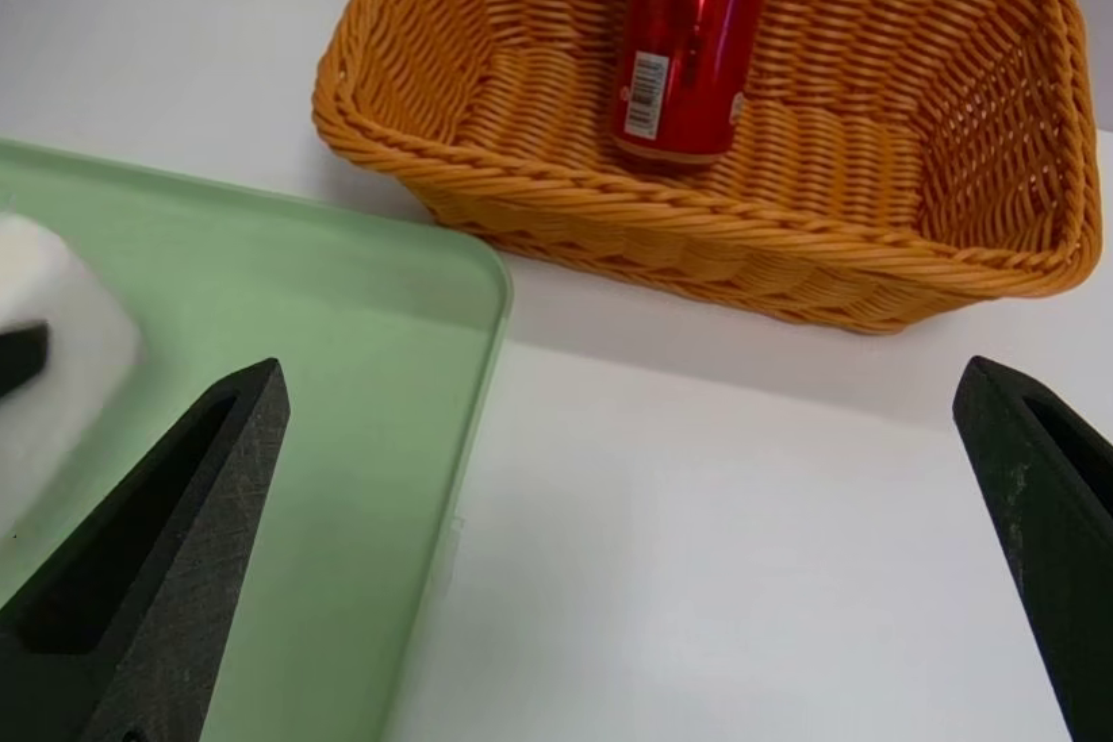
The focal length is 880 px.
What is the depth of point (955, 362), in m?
0.392
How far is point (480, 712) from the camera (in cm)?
30.9
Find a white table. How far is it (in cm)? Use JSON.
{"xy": [752, 581], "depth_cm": 33.8}
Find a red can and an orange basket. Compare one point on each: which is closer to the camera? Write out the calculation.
Red can: pixel (686, 56), depth ≈ 36.9 cm
Orange basket: pixel (886, 202), depth ≈ 42.0 cm
Depths: 36.9 < 42.0
Answer: red can
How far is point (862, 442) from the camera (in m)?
0.370
